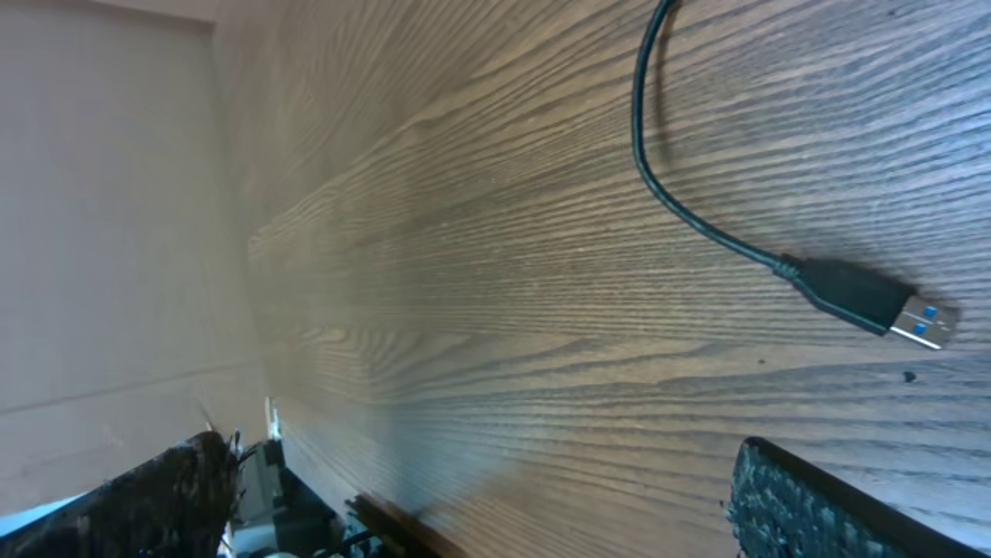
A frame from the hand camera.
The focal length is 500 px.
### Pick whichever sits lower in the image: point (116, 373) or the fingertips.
the fingertips

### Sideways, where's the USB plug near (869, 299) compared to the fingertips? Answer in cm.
right 11.6 centimetres

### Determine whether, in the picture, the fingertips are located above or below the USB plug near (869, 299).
below

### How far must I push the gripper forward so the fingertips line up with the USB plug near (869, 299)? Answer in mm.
66 millimetres

